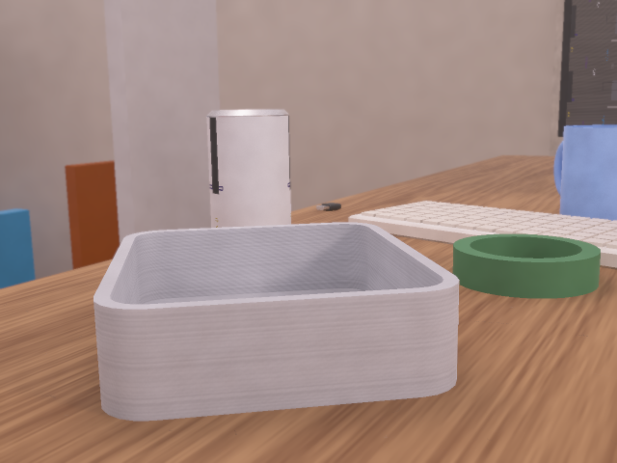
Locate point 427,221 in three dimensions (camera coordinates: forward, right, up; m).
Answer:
(0.643, 0.111, 0.009)

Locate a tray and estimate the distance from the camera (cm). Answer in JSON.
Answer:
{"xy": [275, 332], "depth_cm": 28.2}

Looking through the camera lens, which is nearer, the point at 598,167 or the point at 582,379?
the point at 582,379

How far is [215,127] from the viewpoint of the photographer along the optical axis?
534mm

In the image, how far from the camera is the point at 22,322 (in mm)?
411

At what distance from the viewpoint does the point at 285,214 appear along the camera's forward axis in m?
0.56

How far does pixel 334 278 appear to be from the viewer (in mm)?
464

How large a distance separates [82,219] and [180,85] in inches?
26.52

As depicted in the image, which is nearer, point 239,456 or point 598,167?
point 239,456

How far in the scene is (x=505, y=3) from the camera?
4.36 metres

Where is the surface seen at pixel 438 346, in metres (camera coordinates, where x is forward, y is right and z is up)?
(0.296, 0.056, -0.050)

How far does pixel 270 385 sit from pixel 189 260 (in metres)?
0.18

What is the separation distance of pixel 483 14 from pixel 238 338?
4.43 metres

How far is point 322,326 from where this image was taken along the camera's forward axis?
0.28 metres

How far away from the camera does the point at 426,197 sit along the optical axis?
933mm

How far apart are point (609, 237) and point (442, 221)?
148 millimetres

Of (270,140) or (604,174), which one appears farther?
(604,174)

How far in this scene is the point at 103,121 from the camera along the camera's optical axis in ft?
12.49

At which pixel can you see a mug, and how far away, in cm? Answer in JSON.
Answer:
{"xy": [587, 172], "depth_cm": 65.4}
